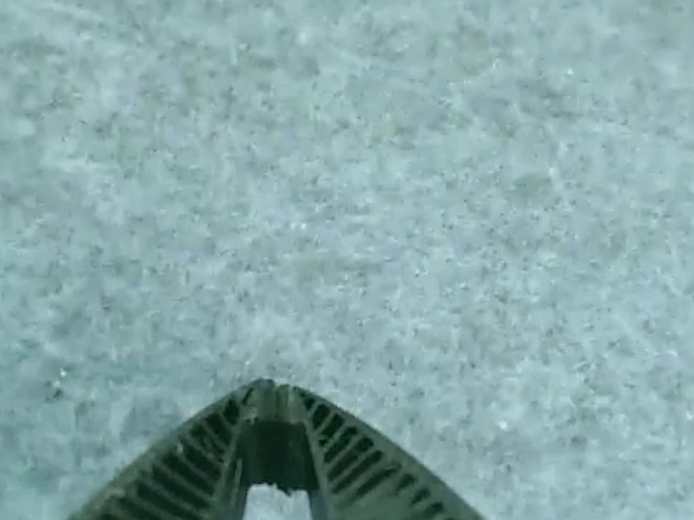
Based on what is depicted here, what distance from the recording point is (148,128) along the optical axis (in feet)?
0.523

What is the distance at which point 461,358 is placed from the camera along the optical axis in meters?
0.159

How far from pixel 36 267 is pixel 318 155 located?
0.072 m

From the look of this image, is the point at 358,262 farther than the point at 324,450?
Yes

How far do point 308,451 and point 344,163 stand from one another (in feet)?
0.276

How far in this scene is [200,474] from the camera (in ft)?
0.316

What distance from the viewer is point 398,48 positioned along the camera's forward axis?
179 millimetres

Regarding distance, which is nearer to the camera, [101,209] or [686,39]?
[101,209]

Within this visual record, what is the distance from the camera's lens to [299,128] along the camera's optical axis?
166 mm

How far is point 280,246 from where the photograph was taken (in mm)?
158

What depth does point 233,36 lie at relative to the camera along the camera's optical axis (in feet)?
0.559

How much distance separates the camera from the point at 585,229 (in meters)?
0.176

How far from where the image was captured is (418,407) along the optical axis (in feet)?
0.506

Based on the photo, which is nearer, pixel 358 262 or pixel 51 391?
pixel 51 391

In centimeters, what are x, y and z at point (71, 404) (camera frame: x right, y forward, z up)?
(-6.0, 13.9, -3.1)

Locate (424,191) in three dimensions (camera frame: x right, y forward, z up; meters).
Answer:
(0.020, 0.169, 0.018)

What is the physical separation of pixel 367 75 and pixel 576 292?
0.261ft

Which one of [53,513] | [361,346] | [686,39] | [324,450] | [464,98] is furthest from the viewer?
[686,39]

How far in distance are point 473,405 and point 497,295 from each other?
0.029 m

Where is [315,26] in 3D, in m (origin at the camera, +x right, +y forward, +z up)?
(-0.009, 0.176, 0.063)

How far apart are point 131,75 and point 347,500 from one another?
12.0 centimetres

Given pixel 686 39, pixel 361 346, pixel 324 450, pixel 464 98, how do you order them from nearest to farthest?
pixel 324 450 → pixel 361 346 → pixel 464 98 → pixel 686 39

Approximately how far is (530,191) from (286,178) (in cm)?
6.6
